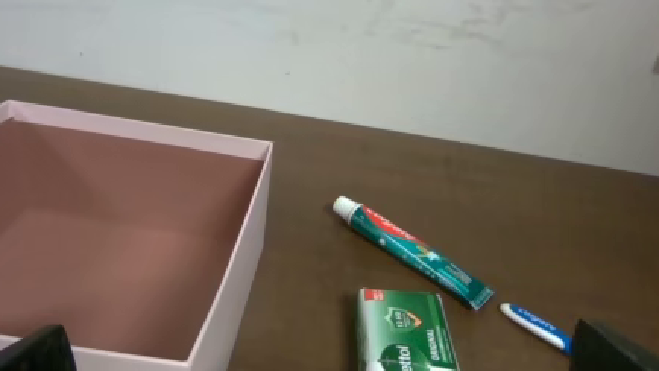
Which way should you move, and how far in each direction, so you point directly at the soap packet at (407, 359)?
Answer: Right 2 inches; down 5 inches.
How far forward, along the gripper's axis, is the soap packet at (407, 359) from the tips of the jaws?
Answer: 5 inches.
